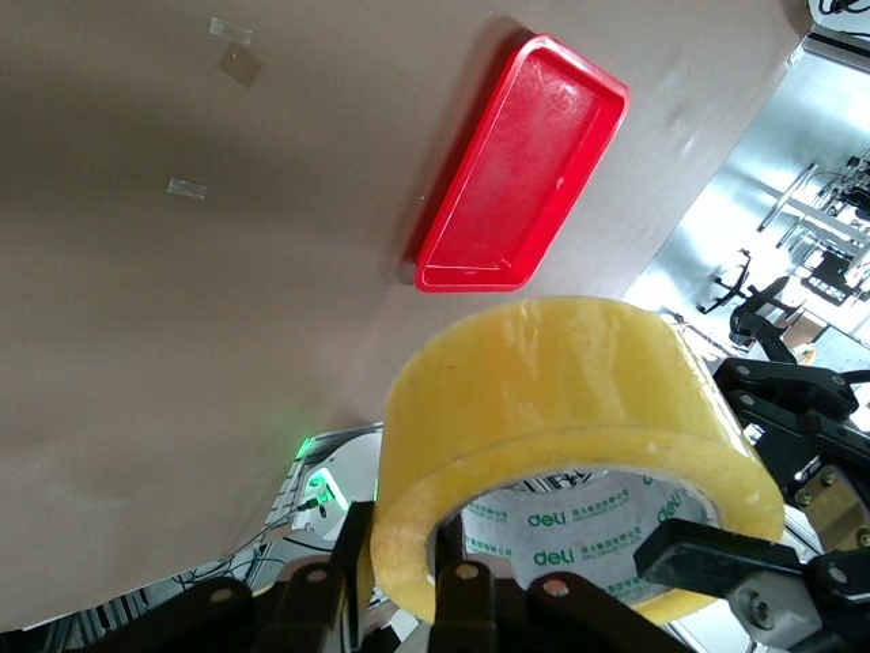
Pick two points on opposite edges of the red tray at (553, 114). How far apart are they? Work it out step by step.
Actual size: about 33.9 cm
Opposite edges: (465, 290), (581, 58)
Size in the image = sqrt((581 - 465)^2 + (290 - 58)^2) = 259 px
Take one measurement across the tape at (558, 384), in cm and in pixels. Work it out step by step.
Actual size: about 9.1 cm
Opposite edges: (381, 459), (759, 461)
Size in the image = sqrt((759 - 381)^2 + (461 - 459)^2) = 378 px
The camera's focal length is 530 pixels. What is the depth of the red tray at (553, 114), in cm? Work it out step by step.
Depth = focal length * actual size / size in the image = 530 * 33.9 / 259 = 69.4 cm
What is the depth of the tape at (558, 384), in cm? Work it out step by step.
Depth = focal length * actual size / size in the image = 530 * 9.1 / 378 = 12.8 cm
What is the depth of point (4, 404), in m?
0.471
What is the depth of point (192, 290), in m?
0.521
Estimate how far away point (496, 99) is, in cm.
59.6
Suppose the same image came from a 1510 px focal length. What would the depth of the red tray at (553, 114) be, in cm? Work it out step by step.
Depth = focal length * actual size / size in the image = 1510 * 33.9 / 259 = 197.6 cm
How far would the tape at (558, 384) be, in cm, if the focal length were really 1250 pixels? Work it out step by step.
Depth = focal length * actual size / size in the image = 1250 * 9.1 / 378 = 30.1 cm
